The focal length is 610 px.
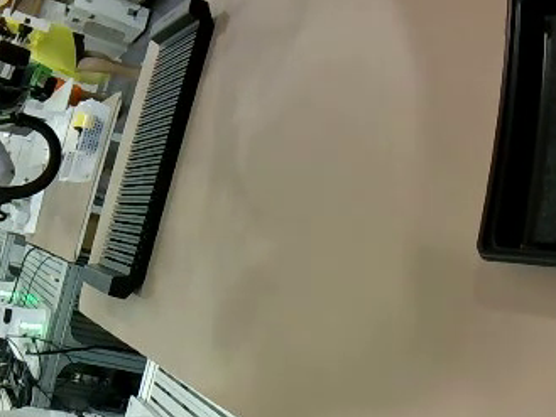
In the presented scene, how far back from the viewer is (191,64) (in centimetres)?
91.3

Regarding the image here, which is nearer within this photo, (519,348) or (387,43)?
(519,348)

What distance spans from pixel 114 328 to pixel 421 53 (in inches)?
25.87

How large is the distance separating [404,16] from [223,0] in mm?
461

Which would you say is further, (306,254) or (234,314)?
(234,314)

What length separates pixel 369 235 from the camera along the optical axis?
0.493 metres

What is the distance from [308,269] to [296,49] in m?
0.274

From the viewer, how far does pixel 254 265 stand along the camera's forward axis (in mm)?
629

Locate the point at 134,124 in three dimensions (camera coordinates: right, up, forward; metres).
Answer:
(-0.272, 0.166, 1.141)

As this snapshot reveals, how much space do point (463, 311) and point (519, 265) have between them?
0.165 feet

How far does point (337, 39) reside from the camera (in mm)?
617

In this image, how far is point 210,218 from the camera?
2.457 ft

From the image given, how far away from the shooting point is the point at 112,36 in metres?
4.795

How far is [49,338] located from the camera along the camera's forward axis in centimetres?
193.8

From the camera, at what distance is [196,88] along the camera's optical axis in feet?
2.996

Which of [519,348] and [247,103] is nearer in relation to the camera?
[519,348]

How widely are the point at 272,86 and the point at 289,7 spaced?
0.112m

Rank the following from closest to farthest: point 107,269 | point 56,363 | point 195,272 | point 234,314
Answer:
1. point 234,314
2. point 195,272
3. point 107,269
4. point 56,363

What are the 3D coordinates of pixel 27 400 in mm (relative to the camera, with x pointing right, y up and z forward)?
(-867, -668, 1916)

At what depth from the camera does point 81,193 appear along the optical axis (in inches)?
80.14

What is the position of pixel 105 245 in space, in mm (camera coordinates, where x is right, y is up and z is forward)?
(-291, -61, 1000)

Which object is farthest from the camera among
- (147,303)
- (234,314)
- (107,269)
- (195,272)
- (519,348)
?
(107,269)

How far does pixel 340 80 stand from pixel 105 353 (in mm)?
1701
